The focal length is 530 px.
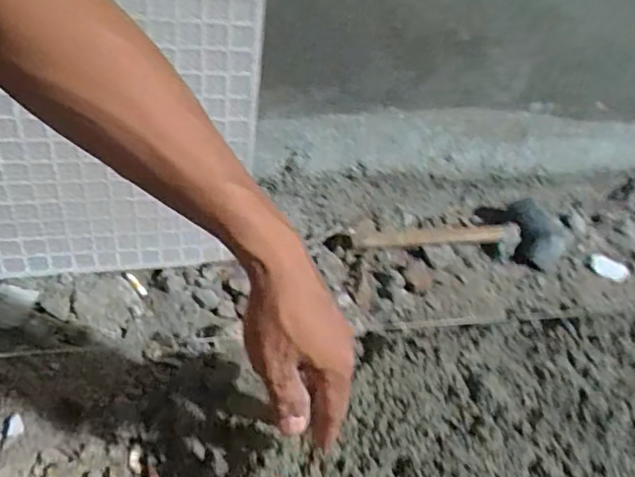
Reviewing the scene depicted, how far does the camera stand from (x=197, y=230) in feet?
2.049

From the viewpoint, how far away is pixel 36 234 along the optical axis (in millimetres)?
578

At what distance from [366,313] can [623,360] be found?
279mm

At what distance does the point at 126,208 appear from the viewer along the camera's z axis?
586 mm

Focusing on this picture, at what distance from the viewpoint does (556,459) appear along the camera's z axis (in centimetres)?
47.2

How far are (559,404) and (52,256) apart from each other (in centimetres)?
56.0

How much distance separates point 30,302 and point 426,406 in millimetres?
433

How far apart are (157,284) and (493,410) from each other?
0.395 metres

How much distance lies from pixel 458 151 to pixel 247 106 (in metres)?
0.302

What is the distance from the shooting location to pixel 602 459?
1.577 feet

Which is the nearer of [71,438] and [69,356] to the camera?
[71,438]

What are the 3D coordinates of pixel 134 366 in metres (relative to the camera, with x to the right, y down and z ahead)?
(-0.194, 0.136, 0.560)

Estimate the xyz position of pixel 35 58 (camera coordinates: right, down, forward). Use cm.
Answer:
(-13.9, -8.9, 26.2)

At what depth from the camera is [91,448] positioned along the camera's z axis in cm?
49.8

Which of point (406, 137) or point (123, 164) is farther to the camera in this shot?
point (406, 137)

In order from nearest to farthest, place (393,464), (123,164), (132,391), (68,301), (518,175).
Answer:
1. (123,164)
2. (393,464)
3. (132,391)
4. (68,301)
5. (518,175)

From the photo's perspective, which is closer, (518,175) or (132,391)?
(132,391)

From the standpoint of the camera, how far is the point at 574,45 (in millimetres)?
622

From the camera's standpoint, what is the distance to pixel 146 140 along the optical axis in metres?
0.288

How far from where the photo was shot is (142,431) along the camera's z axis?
0.494 m

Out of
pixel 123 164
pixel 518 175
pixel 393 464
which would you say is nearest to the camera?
pixel 123 164

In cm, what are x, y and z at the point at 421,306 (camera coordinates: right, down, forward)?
(13.0, 8.5, 66.1)

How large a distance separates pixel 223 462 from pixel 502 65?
52.1 centimetres
